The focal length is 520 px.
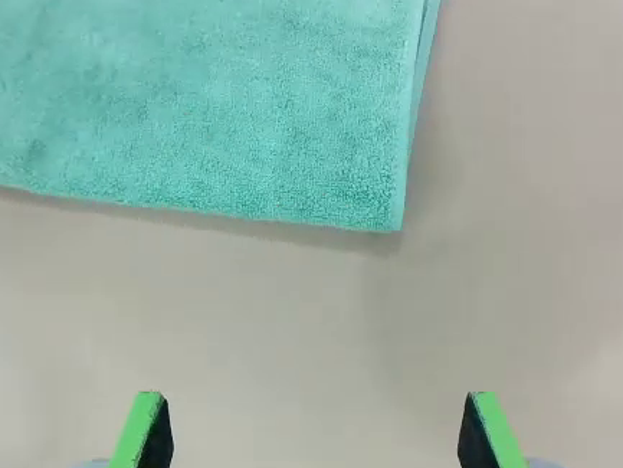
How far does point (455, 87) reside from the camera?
0.286m

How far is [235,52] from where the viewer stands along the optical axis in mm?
286

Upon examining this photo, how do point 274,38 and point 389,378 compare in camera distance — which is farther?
point 389,378

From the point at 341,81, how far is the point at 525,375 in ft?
0.690

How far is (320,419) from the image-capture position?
0.311 meters

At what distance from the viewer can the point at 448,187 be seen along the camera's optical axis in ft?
0.958

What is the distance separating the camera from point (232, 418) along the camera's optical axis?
1.027 feet

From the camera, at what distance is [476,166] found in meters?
0.290

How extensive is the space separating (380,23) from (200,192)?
141 millimetres

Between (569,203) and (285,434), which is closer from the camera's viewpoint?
(569,203)

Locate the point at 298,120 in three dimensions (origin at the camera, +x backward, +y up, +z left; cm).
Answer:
(-28.7, 6.3, 0.7)

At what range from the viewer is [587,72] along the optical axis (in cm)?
28.0

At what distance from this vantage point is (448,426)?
1.008ft

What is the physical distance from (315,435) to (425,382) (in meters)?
0.076

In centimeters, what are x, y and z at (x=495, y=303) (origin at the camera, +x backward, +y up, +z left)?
(-29.8, -4.0, -11.0)

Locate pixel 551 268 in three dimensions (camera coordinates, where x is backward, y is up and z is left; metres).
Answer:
(-0.294, -0.019, -0.146)

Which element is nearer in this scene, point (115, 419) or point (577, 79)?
point (577, 79)

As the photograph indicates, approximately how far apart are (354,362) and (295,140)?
0.440 ft

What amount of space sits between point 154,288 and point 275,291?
0.074 metres

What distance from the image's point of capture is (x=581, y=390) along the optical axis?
30.1 centimetres

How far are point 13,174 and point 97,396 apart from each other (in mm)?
156
